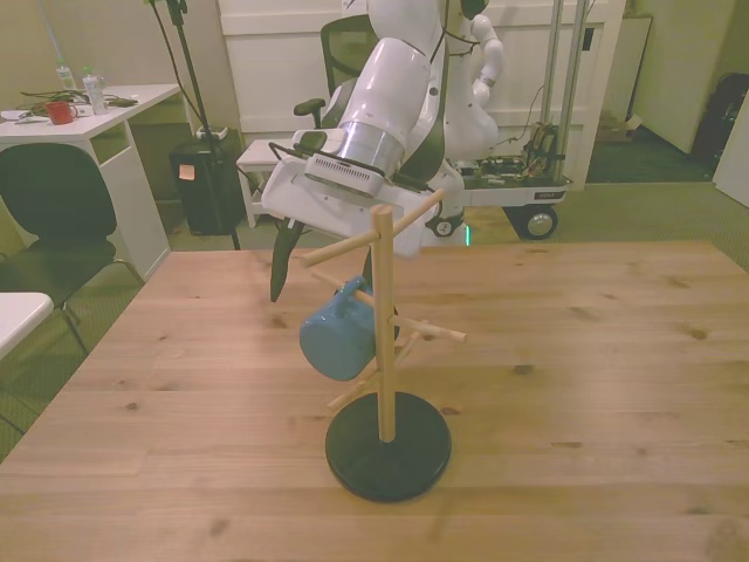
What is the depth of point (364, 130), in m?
0.53
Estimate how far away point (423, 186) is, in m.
0.55
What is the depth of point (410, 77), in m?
0.55
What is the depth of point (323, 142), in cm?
54.2
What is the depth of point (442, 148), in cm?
66.3
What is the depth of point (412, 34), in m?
0.69
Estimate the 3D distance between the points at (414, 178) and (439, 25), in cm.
25.3
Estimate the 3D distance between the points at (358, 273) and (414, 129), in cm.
24.2
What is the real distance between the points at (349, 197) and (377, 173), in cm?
4.3
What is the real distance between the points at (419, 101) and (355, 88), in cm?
8.0
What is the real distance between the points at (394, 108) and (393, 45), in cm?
8.1
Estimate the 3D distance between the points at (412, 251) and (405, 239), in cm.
1.7
